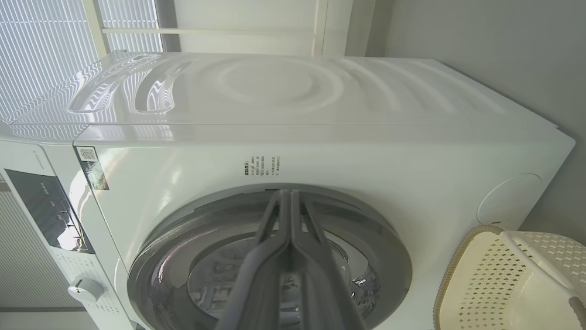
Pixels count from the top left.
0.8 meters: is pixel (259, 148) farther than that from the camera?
No

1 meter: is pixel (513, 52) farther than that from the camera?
No

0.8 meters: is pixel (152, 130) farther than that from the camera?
No

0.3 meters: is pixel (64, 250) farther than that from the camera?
Yes

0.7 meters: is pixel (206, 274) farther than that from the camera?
No

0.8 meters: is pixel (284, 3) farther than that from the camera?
Yes

